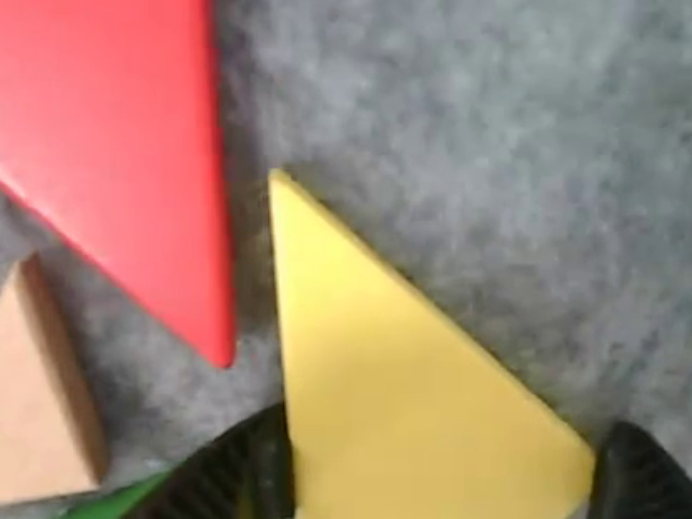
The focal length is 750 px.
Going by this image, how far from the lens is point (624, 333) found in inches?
4.32

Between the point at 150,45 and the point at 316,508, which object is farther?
the point at 316,508

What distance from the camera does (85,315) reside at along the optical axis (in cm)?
11.2

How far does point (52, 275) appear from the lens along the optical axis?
0.110m

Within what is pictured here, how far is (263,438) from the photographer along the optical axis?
110mm

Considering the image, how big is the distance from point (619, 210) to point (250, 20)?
55 millimetres

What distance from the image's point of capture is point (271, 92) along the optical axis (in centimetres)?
10.0

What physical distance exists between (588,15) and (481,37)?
0.045 ft

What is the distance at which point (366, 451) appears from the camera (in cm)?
11.2

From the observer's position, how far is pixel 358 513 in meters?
0.115

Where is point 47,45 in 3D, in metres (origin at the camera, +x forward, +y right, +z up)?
(0.093, -0.036, 0.025)

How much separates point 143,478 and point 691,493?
0.269ft

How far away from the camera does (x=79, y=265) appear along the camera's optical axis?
10.9 cm

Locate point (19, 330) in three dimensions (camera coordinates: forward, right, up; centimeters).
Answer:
(10.3, -4.4, -1.0)

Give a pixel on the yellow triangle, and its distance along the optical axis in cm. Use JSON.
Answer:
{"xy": [406, 449], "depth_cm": 11.2}

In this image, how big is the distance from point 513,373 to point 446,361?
0.45 inches

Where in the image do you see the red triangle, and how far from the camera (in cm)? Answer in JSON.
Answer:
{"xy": [57, 84], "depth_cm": 9.4}
